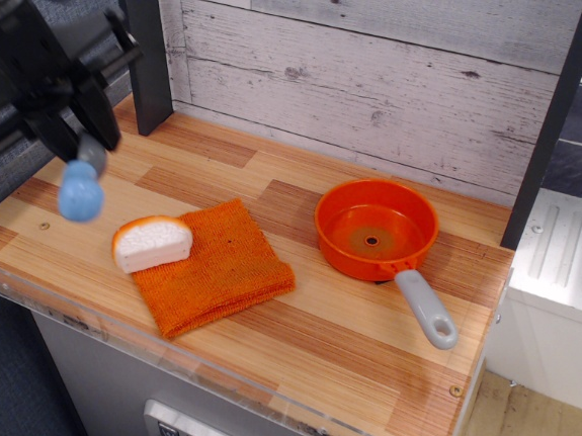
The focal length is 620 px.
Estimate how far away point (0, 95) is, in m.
0.31
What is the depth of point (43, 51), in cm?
29.7
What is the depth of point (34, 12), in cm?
28.3
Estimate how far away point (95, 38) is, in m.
0.32
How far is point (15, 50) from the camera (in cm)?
28.8
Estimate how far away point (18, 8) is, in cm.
26.9
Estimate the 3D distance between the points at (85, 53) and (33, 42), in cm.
2.9
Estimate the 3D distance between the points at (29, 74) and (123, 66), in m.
0.06
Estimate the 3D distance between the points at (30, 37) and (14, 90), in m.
0.03
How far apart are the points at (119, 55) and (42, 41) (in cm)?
4.9
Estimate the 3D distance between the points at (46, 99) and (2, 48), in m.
0.04
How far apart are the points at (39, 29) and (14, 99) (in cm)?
3.8
